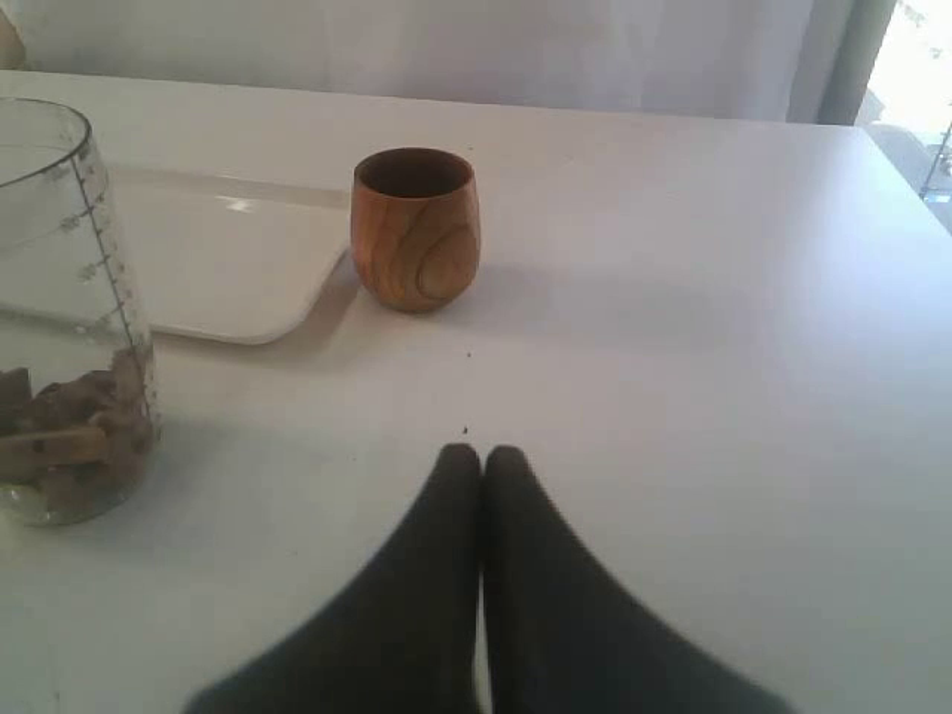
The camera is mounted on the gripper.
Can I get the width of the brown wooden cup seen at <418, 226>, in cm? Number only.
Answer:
7.3
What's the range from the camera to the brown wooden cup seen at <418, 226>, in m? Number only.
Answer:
0.382
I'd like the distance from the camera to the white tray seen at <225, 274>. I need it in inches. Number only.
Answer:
17.8
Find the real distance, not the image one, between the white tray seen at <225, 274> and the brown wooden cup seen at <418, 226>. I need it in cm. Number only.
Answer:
14.4
